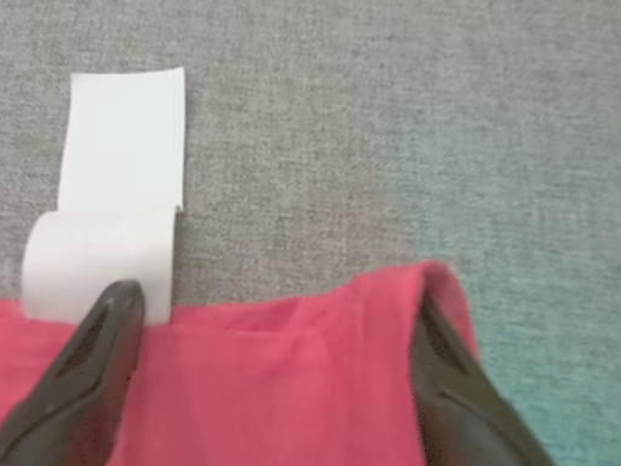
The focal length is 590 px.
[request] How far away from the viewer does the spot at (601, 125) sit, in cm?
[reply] about 13.3 cm
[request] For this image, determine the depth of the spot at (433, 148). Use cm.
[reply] about 12.8 cm
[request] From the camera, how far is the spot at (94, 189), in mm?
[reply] about 118 mm
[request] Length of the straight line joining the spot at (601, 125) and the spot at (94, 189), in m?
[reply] about 0.108 m
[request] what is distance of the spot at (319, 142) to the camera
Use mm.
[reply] about 126 mm
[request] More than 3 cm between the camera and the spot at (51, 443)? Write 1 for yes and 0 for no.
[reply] 1
